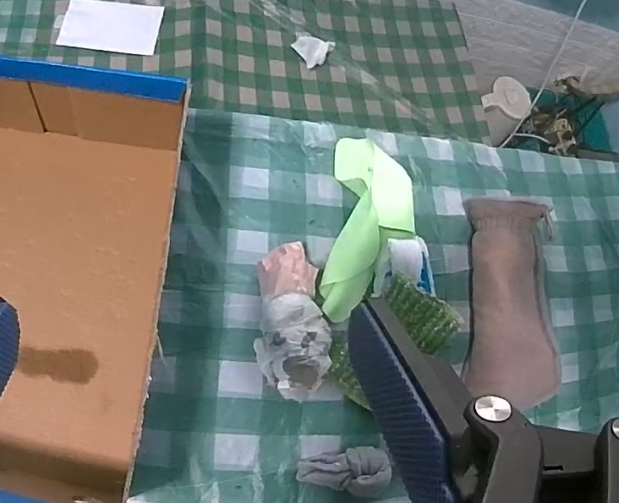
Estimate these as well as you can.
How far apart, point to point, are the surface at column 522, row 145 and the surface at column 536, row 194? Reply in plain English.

~92.2 cm

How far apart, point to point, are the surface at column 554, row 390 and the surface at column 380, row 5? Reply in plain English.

~85.9 cm

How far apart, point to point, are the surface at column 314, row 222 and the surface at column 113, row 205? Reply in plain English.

~17.8 cm

